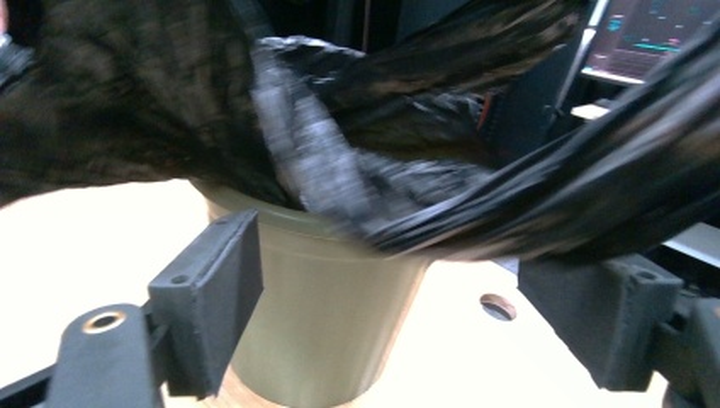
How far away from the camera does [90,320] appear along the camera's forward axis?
0.062 m

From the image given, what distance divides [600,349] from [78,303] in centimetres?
43.4

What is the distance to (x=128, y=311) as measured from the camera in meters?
0.064

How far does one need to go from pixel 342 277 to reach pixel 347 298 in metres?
0.019

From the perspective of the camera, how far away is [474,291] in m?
0.475

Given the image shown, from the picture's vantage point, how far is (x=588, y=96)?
1.703m

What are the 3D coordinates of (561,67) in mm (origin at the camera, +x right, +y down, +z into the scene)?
(882, -597, 1603)

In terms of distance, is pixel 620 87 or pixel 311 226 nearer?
pixel 311 226

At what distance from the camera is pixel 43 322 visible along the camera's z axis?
1.092 feet

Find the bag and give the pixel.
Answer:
(338, 179)

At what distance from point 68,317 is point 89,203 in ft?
0.725

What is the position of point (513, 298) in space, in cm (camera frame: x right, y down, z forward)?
(19.9, 12.2, 47.4)

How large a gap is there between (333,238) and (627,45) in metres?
1.861

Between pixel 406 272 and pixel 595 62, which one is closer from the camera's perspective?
pixel 406 272

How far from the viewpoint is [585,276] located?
82mm

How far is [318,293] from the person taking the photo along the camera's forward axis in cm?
21.5

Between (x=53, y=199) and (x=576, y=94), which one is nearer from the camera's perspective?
(x=53, y=199)

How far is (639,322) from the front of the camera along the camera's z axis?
7.1 centimetres
